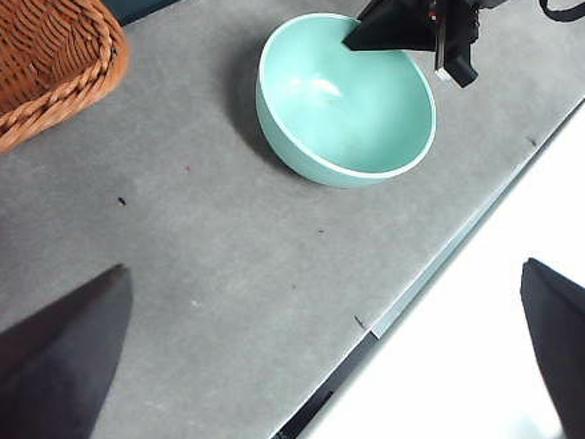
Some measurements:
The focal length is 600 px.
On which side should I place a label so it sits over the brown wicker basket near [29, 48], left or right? left
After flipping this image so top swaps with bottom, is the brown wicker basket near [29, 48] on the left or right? left
